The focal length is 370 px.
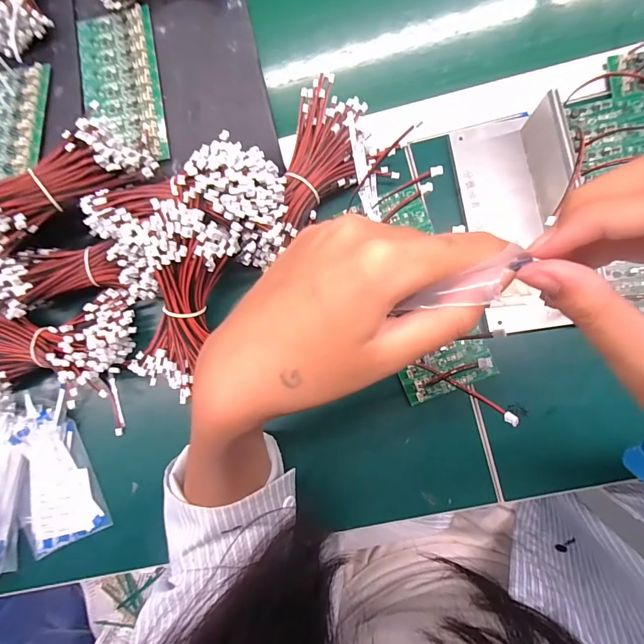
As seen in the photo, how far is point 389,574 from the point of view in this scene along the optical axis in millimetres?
377

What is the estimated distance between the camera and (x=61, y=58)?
0.402 meters

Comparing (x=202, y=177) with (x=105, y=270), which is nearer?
(x=202, y=177)

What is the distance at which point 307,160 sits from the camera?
337 millimetres

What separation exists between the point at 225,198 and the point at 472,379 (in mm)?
268

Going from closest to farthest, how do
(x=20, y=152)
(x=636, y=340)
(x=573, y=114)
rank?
(x=636, y=340) → (x=573, y=114) → (x=20, y=152)

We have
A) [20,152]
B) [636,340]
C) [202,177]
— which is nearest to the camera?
[636,340]

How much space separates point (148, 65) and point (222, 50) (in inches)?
3.21

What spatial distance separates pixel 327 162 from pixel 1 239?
0.953ft

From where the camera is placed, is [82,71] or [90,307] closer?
[90,307]

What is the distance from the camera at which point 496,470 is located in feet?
1.089

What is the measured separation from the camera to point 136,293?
1.117 feet

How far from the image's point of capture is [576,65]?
367 millimetres

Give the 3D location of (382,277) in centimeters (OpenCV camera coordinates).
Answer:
(2.0, -1.5, 12.0)

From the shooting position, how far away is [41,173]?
317 millimetres

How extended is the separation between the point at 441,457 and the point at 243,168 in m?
0.306

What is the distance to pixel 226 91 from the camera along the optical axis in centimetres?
39.1

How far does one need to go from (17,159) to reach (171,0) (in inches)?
9.75

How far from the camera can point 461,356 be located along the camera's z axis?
34.1cm

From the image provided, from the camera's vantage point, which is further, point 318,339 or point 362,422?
point 362,422

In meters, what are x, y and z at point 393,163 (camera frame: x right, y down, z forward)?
(0.071, -0.157, 0.366)

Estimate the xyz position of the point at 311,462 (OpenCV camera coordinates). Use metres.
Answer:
(-0.010, 0.128, 0.338)

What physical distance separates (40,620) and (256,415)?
2.331ft
